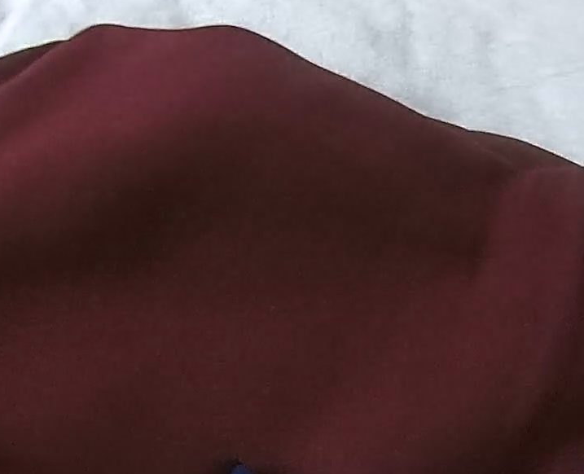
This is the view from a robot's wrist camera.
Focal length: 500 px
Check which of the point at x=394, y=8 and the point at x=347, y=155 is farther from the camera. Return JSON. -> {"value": "point at x=394, y=8"}
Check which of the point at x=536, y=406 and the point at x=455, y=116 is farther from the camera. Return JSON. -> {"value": "point at x=455, y=116"}
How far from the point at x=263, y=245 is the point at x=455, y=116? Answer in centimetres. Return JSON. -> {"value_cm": 10.9}
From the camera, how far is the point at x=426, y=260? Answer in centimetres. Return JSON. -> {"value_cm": 13.6}
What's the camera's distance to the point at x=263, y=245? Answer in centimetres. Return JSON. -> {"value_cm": 13.9}
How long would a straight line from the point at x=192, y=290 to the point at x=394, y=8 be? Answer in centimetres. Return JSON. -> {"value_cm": 19.3}
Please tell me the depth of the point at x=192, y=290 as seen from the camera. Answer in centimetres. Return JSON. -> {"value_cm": 13.5}
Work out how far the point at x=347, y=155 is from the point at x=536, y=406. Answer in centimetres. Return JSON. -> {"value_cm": 8.9}
